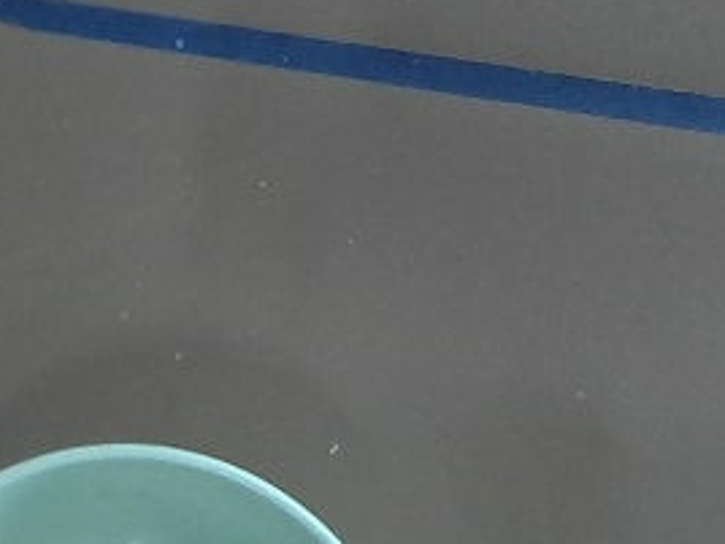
### Tell me the distance from the camera to the spot at pixel (x=228, y=512). I need it in cm.
30.5 cm

### need distance the spot at pixel (x=515, y=123) to the spot at pixel (x=277, y=82)
I need it in cm.
6.7 cm

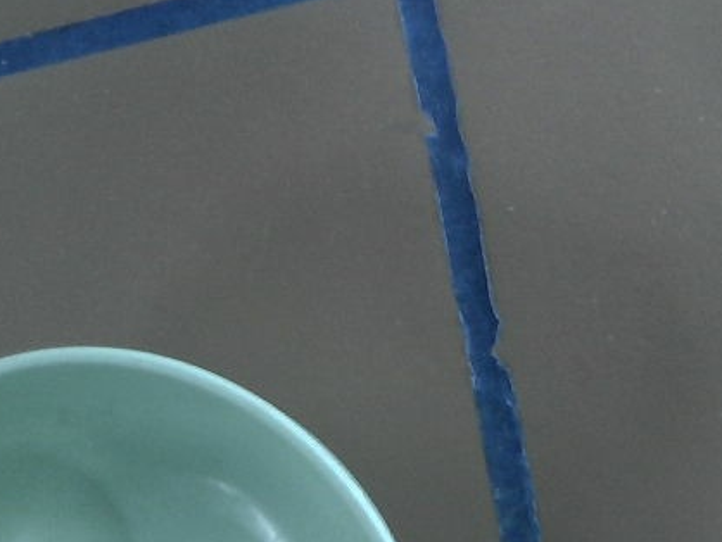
### Tell me the distance from the camera to the spot at pixel (x=263, y=170). I need it in cm.
20.7 cm

### need distance the spot at pixel (x=44, y=54) to the spot at pixel (x=263, y=170)
I need it in cm.
7.1 cm

